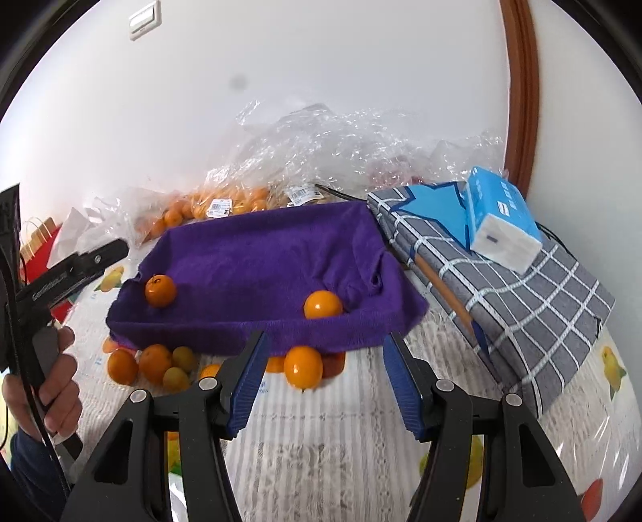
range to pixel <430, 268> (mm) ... 236
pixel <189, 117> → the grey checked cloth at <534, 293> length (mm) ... 664
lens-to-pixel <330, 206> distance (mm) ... 346
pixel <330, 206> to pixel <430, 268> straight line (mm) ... 174
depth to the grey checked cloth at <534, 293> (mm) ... 212
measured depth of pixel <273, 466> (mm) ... 139
